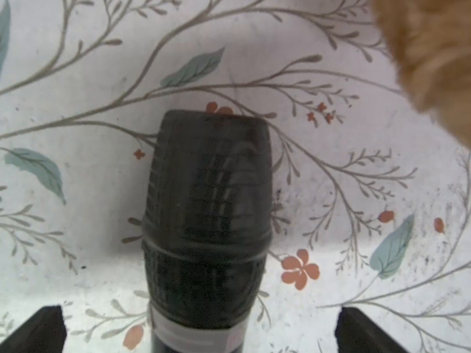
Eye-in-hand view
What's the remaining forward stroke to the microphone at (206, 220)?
0.006 metres.
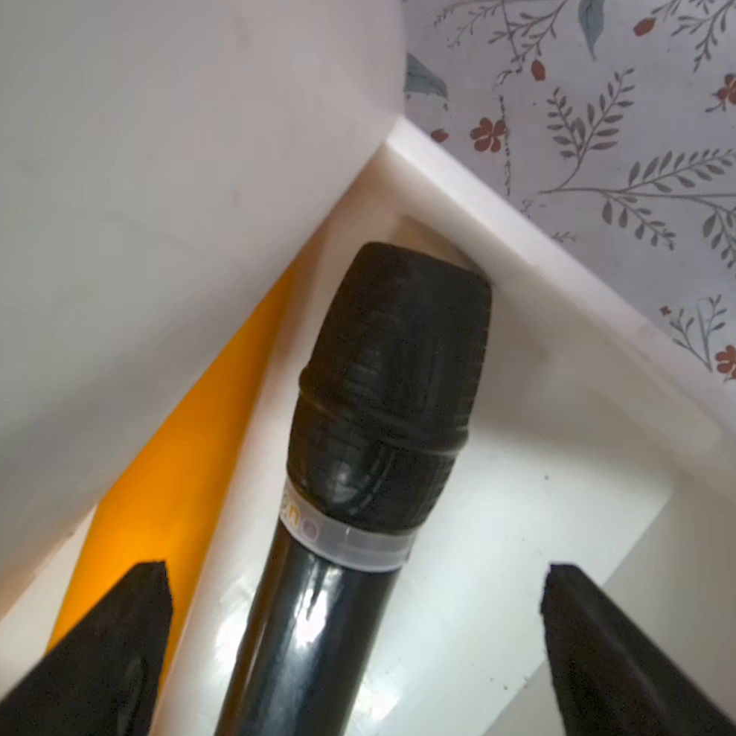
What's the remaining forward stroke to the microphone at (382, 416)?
0.026 metres.
